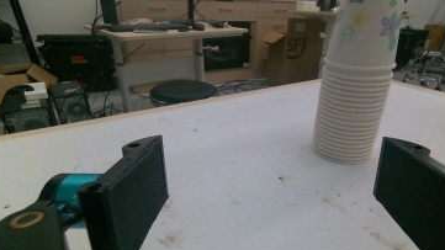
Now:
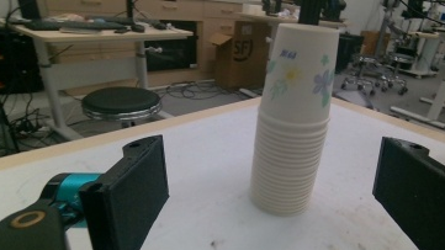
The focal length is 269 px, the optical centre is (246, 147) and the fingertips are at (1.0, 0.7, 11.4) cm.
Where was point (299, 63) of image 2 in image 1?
[367, 7]
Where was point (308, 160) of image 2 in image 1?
[373, 106]
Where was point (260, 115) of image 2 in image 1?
[327, 63]
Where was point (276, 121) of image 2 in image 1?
[342, 66]
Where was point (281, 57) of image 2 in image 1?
[350, 3]
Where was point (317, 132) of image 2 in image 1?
[382, 76]
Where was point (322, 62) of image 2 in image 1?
[390, 4]
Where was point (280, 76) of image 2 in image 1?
[348, 22]
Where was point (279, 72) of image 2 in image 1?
[347, 18]
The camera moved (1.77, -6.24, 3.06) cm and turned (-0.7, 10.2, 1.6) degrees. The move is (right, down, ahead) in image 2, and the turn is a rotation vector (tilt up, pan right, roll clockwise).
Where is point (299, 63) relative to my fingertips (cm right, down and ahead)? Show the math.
Same point in image 1: (367, 7)
Lens distortion: small
With the camera's turn undone = (367, 7) rotated by (0.7, -10.2, -1.6) degrees = (310, 9)
Parallax in y = 9 − 63 = -54 px
Pixels from centre = 9 − 147 = -138 px
Depth = (focal length × move down − pixels from centre × move ahead) ÷ parallax = (269 × (-6.24) − (-138) × 3.06) ÷ (-54) = (-1678.56 − (-422.28)) ÷ (-54) = -1256.28 ÷ (-54) = 23.3 cm
Right of the camera = (x − centre x) × depth ÷ focal length = (299 − 246) × 23.3 ÷ 269 = 4.6 cm
Down from the camera = (y − centre y) × depth ÷ focal length = (63 − 147) × 23.3 ÷ 269 = -7.3 cm
Offset = (right, down, depth) − fingertips = (4.6, -7.3, 23.3) − (1.0, 0.7, 11.4) = (3.6, -8.0, 11.9) cm
If I closed now, would that point be between the fingertips? no
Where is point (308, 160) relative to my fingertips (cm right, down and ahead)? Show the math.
Same point in image 1: (373, 106)
Lens distortion: small
With the camera's turn undone = (373, 106) rotated by (0.7, -10.2, -1.6) degrees = (317, 103)
Parallax in y = 103 − 160 = -57 px
Pixels from centre = 103 − 147 = -44 px
Depth = (focal length × move down − pixels from centre × move ahead) ÷ parallax = (269 × (-6.24) − (-44) × 3.06) ÷ (-57) = (-1678.56 − (-134.64)) ÷ (-57) = -1543.92 ÷ (-57) = 27.1 cm
Right of the camera = (x − centre x) × depth ÷ focal length = (308 − 246) × 27.1 ÷ 269 = 6.2 cm
Down from the camera = (y − centre y) × depth ÷ focal length = (160 − 147) × 27.1 ÷ 269 = 1.3 cm
Offset = (right, down, depth) − fingertips = (6.2, 1.3, 27.1) − (1.0, 0.7, 11.4) = (5.2, 0.6, 15.7) cm
If I closed now, would that point be between the fingertips? no
